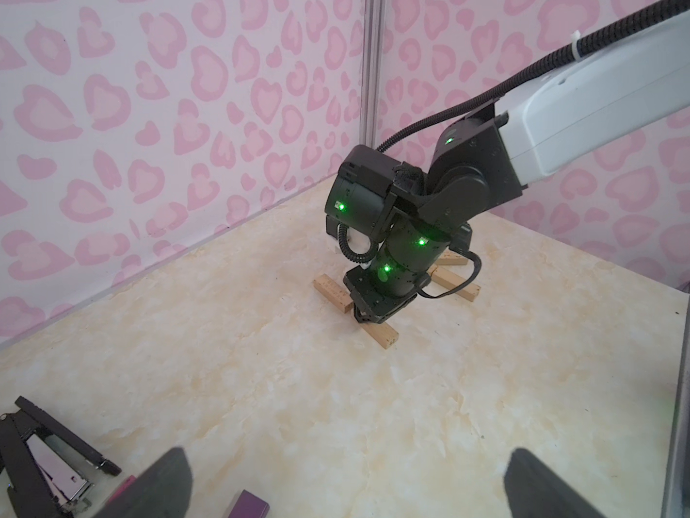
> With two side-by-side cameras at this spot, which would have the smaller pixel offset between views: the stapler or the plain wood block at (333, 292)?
The plain wood block.
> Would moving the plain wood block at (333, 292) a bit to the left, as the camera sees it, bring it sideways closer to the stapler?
Yes.
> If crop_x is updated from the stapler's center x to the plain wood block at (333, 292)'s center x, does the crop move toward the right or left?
Right.
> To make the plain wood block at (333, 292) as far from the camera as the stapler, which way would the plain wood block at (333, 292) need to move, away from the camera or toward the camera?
Toward the camera.
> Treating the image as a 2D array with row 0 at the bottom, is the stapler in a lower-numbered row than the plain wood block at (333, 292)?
Yes.
